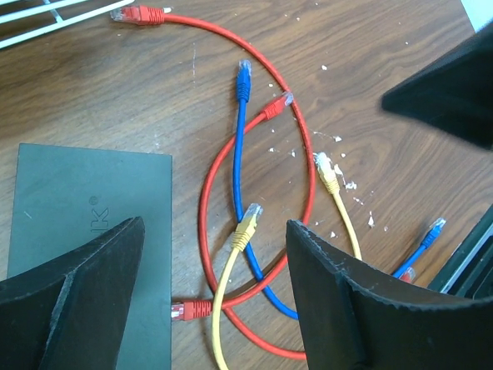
The depth of the red plug at x=186, y=309 is twenty-four centimetres.
